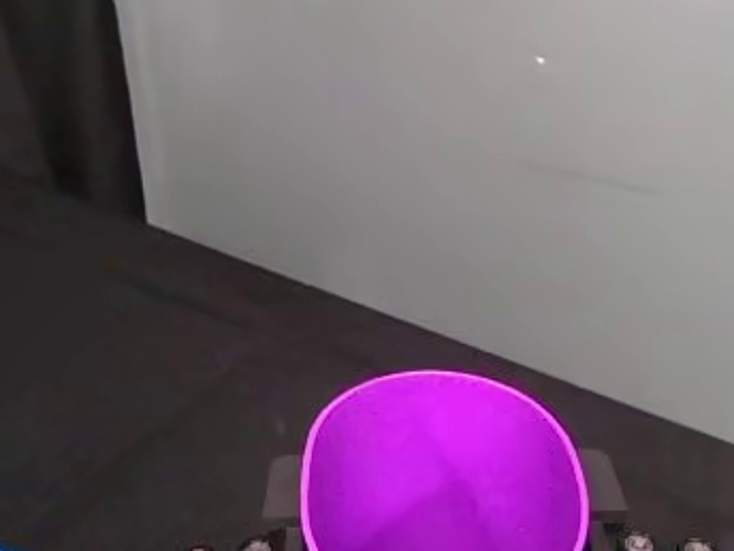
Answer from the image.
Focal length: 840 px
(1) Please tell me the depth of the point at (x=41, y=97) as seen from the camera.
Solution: 33.1in
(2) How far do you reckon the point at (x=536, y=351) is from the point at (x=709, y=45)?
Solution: 12.4in
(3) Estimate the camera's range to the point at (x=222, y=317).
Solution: 17.0in
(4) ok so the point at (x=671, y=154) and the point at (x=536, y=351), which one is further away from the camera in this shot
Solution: the point at (x=536, y=351)
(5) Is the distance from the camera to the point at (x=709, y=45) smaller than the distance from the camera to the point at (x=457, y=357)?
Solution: no
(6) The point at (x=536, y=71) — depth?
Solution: 24.9in
